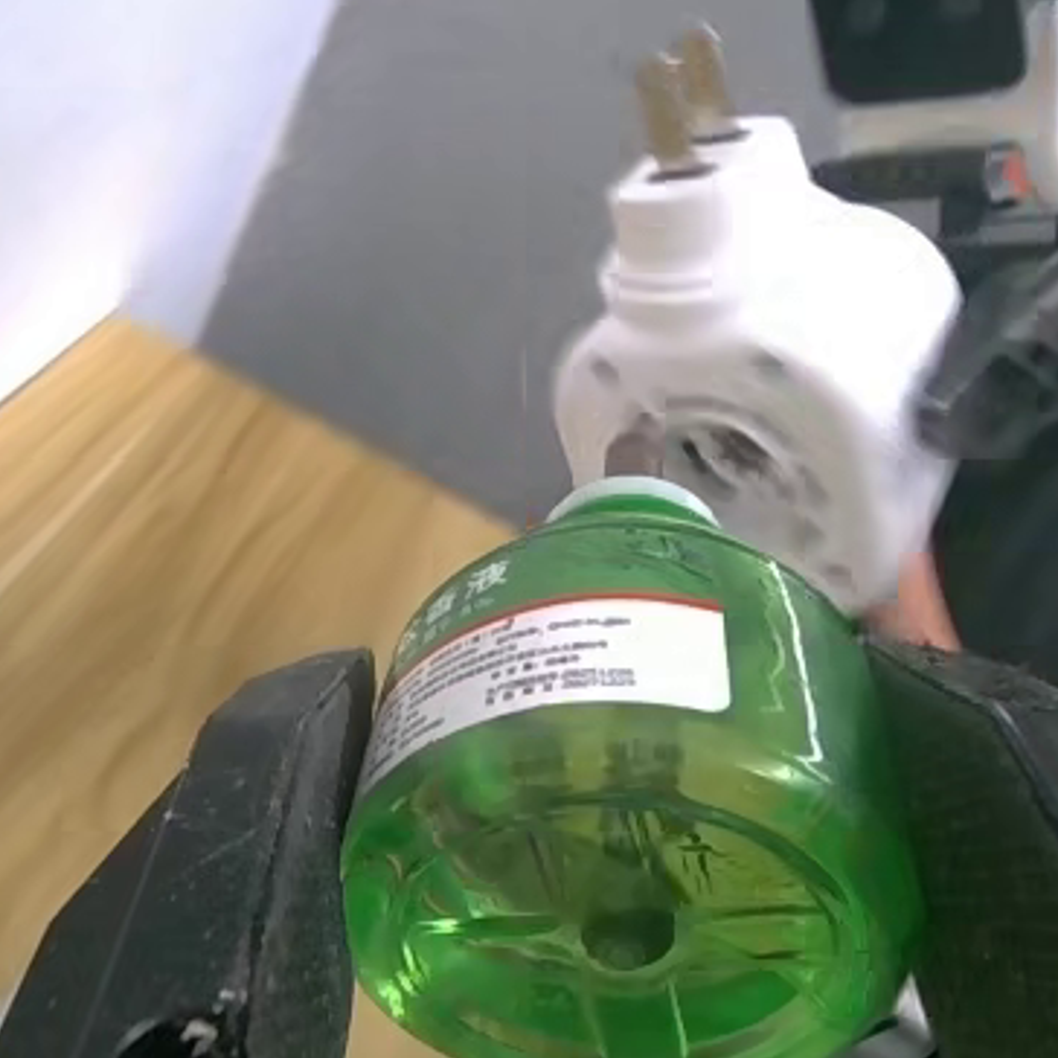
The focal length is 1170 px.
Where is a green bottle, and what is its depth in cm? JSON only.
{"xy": [632, 873], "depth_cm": 8.1}
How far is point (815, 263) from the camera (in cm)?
15.4
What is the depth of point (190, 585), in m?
0.465
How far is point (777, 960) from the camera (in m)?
0.085
